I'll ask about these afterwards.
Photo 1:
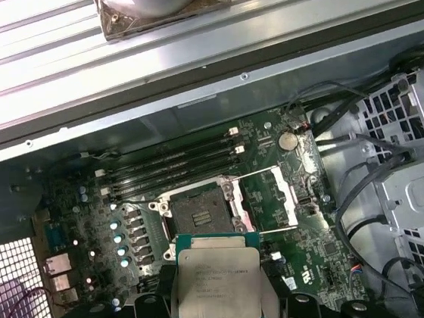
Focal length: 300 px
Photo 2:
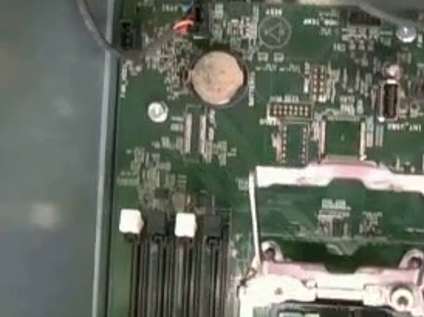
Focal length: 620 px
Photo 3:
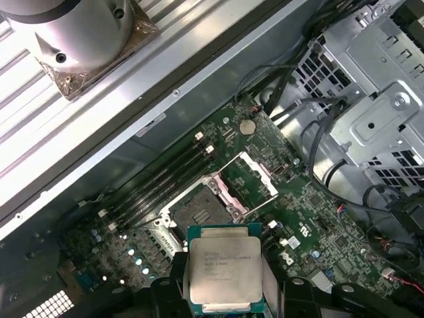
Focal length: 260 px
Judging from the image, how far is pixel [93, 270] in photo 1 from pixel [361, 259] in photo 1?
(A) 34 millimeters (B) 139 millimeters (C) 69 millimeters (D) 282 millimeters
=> (D) 282 millimeters
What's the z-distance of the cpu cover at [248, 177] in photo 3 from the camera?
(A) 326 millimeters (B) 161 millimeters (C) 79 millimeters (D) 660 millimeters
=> (A) 326 millimeters
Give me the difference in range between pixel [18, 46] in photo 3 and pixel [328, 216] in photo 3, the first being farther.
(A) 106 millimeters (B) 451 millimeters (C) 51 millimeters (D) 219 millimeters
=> (C) 51 millimeters
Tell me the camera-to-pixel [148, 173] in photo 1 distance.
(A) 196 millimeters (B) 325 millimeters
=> (B) 325 millimeters
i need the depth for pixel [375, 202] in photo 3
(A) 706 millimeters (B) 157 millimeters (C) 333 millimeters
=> (C) 333 millimeters
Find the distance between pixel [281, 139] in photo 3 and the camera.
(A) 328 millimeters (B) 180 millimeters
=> (A) 328 millimeters
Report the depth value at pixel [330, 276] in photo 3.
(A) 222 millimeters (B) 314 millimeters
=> (B) 314 millimeters
